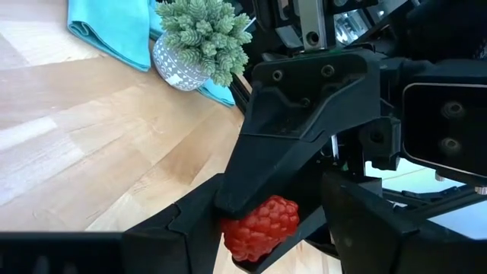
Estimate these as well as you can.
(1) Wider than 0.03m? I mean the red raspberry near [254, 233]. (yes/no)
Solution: no
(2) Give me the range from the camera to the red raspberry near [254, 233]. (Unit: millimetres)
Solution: about 82mm
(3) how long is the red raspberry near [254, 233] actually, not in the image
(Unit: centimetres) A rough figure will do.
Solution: about 3cm
